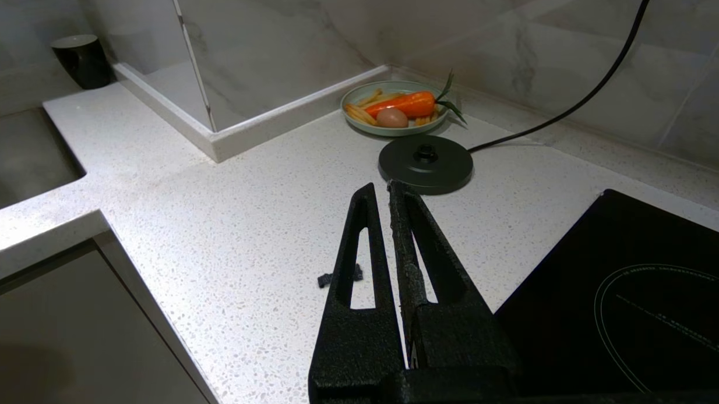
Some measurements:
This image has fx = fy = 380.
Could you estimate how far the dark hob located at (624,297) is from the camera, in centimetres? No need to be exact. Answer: ~38 cm
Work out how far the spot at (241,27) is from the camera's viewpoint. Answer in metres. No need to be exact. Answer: ~0.54 m
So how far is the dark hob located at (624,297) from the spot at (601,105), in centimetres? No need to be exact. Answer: ~29 cm
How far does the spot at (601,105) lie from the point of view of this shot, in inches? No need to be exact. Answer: ~21 in
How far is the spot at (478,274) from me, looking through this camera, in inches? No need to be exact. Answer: ~16 in
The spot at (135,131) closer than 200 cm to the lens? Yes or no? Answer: Yes
